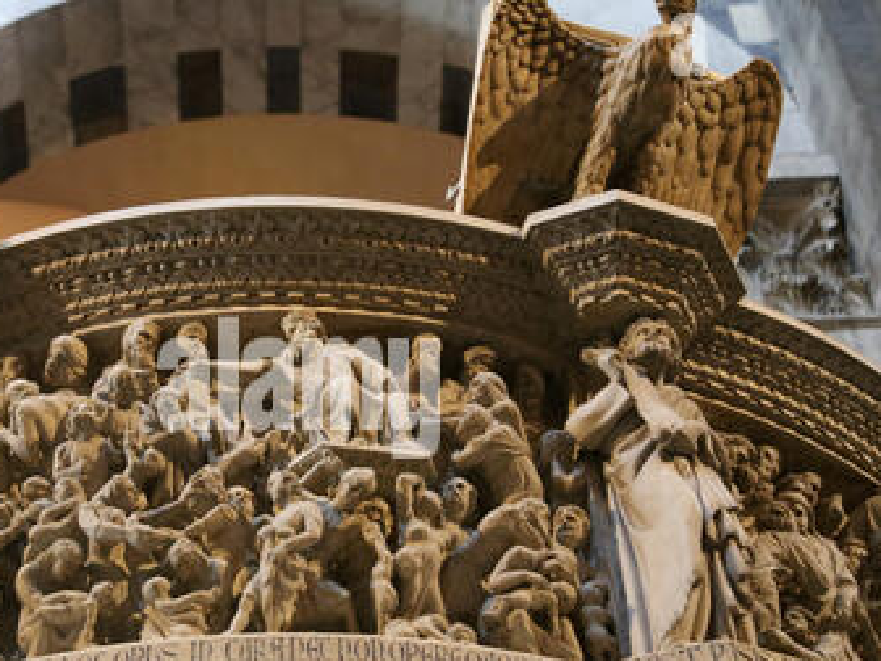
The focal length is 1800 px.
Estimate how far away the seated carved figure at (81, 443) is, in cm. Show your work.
Opposite edges: (84, 401), (56, 487)
Real span ≈ 29.6 cm
Apparent span = √((84 − 56)² + (487 − 401)²) = 90 px
Distance from the camera = focal length × real span / apparent span = 1800 × 29.6 / 90 = 592.0 cm
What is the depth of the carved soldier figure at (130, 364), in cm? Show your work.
Opposite edges: (158, 324), (112, 407)
Real span ≈ 32.3 cm
Apparent span = √((158 − 112)² + (407 − 324)²) = 95 px
Distance from the camera = focal length × real span / apparent span = 1800 × 32.3 / 95 = 612.0 cm
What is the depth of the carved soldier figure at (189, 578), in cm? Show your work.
Opposite edges: (182, 536), (182, 636)
Real span ≈ 29.7 cm
Apparent span = 636 − 536 = 100 px
Distance from the camera = focal length × real span / apparent span = 1800 × 29.7 / 100 = 534.6 cm
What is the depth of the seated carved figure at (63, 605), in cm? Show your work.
Opposite edges: (60, 538), (60, 653)
Real span ≈ 34.2 cm
Apparent span = 653 − 538 = 115 px
Distance from the camera = focal length × real span / apparent span = 1800 × 34.2 / 115 = 535.3 cm
